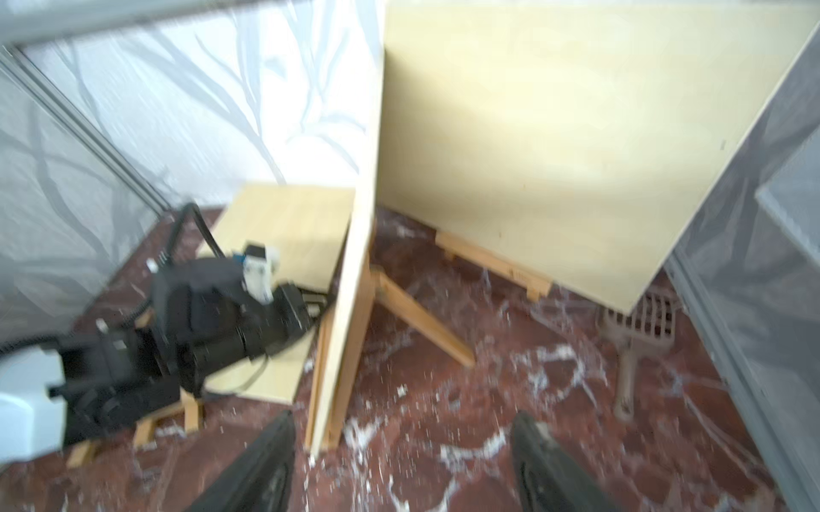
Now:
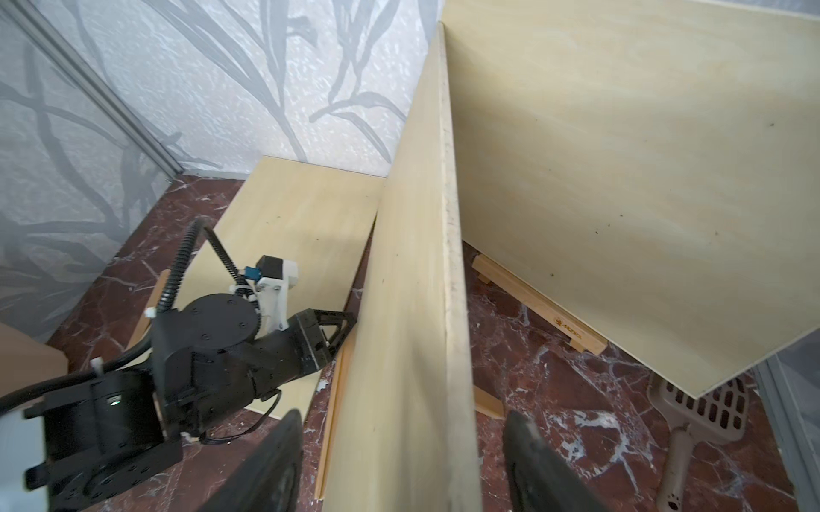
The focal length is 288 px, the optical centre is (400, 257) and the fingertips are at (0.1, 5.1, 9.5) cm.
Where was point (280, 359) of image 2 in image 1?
[267, 321]
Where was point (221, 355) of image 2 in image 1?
[214, 294]
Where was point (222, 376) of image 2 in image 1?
[215, 320]
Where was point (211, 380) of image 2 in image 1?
[205, 323]
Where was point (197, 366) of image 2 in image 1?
[193, 306]
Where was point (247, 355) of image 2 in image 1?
[236, 296]
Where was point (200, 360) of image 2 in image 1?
[196, 299]
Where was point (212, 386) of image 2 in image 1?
[207, 330]
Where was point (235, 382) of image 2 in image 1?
[226, 330]
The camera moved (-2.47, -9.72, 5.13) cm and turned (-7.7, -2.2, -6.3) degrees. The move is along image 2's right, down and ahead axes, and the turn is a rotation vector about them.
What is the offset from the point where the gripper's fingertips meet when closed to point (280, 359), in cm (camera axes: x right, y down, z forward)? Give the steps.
Match in image 1: (267, 321)
Lens distortion: small
Corrected for the turn = (267, 321) rotated by (7.7, 2.2, 6.3) degrees = (278, 267)
Shift in y = 267 - 359 = -92 px
Pixels from centre = 267 - 257 = 10 px
Depth = (focal length * move down - pixels from centre * move ahead) / shift = (288 * (-9.72) - 10 * 5.13) / (-92) = (-2799.36 - 51.3) / (-92) = -2850.66 / (-92) = 31.0 cm
Right of the camera: about -12.9 cm
Down from the camera: about 10.2 cm
Offset = (right, down, depth) - fingertips = (-12.9, 10.2, 31.0) - (0.1, 5.1, 9.5) = (-13.0, 5.1, 21.5) cm
Between the fingers? no
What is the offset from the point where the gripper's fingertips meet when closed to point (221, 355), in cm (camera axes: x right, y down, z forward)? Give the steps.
Match in image 1: (214, 294)
Lens distortion: small
Corrected for the turn = (214, 294) rotated by (7.7, 2.2, 6.3) degrees = (229, 235)
Shift in y = 235 - 355 = -120 px
Pixels from centre = 235 - 257 = -22 px
Depth = (focal length * move down - pixels from centre * move ahead) / shift = (288 * (-9.72) - (-22) * 5.13) / (-120) = (-2799.36 - (-112.86)) / (-120) = -2686.5 / (-120) = 22.4 cm
Right of the camera: about -13.9 cm
Down from the camera: about 7.1 cm
Offset = (right, down, depth) - fingertips = (-13.9, 7.1, 22.4) - (0.1, 5.1, 9.5) = (-14.0, 2.0, 12.9) cm
Between the fingers? no
